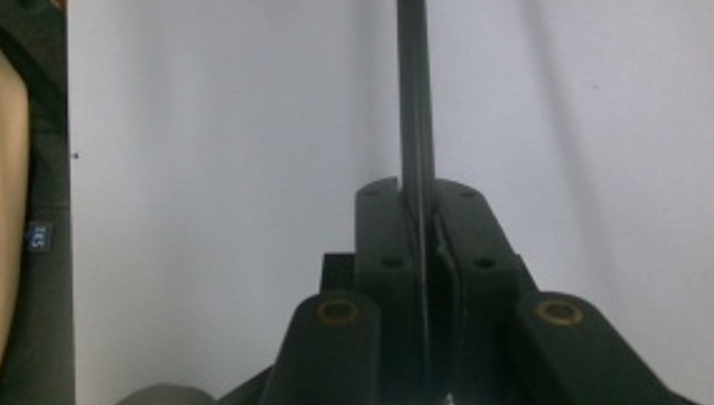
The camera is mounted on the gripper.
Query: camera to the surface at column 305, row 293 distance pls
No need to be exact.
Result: About 16 centimetres
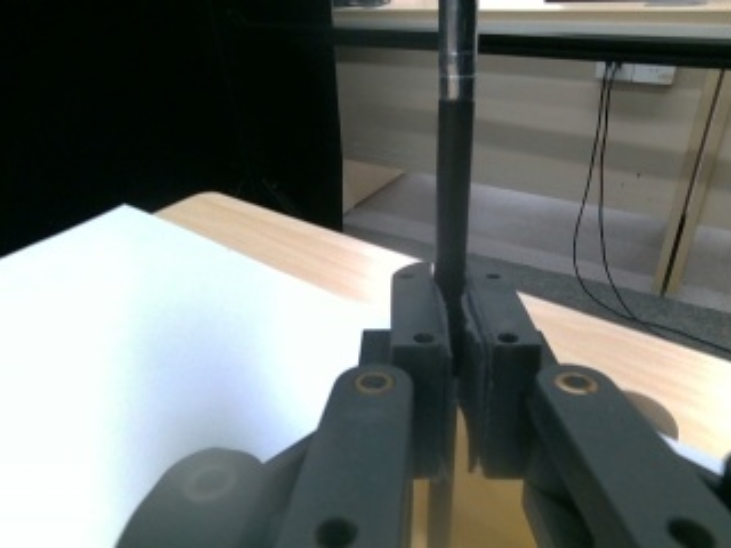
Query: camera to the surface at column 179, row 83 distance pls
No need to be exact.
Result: About 109 centimetres
